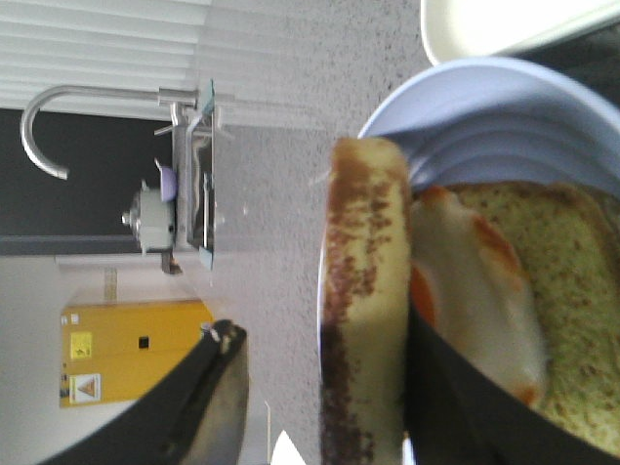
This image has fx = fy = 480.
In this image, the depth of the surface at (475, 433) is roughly 6.8 cm.
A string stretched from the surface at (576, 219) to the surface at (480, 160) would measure 6.1 cm.
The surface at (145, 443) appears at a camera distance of 6.7 cm.
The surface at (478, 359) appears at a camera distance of 15.2 cm.
